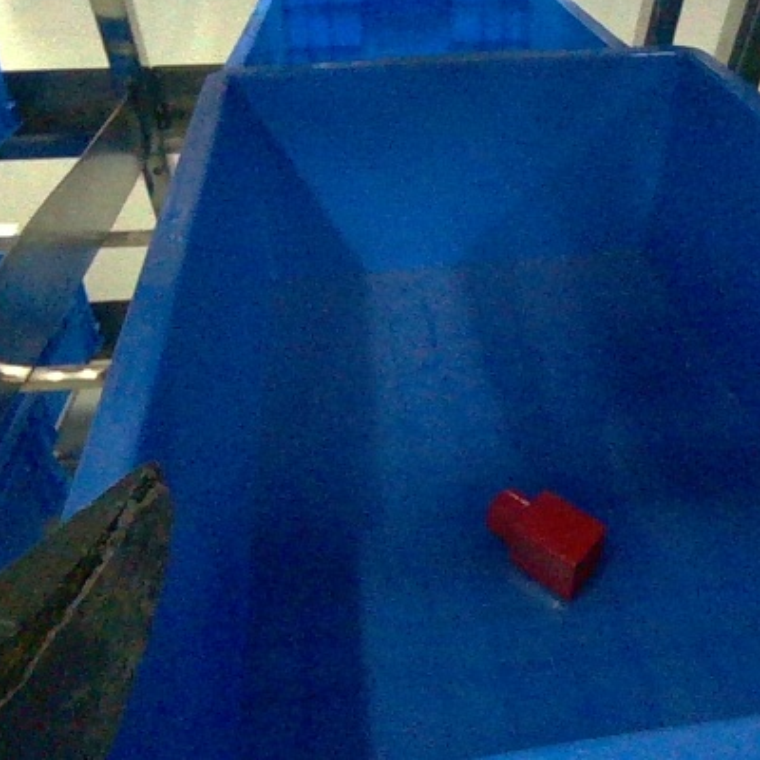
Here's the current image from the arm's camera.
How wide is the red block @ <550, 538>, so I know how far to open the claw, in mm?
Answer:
43 millimeters.
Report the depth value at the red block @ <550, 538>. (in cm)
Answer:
37.5 centimeters.
